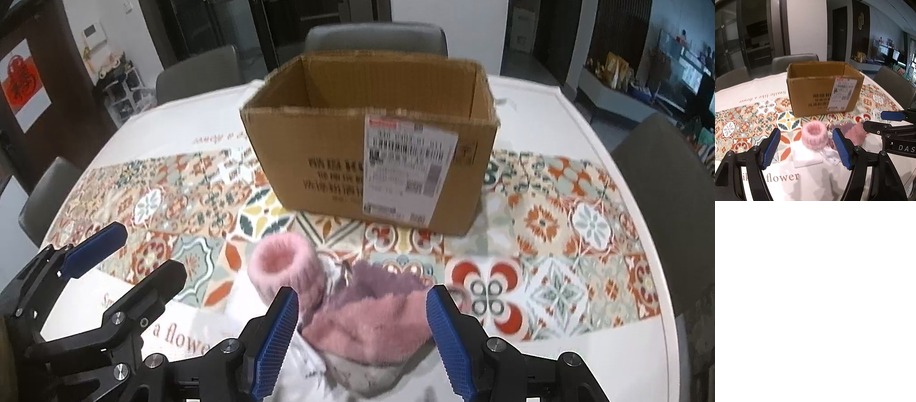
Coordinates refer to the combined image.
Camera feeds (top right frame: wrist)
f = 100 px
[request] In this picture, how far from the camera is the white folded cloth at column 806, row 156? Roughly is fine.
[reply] 0.22 m
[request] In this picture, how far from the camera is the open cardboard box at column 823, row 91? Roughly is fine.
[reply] 0.27 m
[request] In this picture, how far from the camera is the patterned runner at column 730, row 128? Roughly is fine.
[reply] 0.26 m
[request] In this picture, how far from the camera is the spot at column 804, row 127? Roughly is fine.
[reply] 0.24 m
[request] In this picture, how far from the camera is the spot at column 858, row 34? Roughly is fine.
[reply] 1.97 m
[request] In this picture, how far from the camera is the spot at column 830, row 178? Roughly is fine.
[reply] 0.18 m
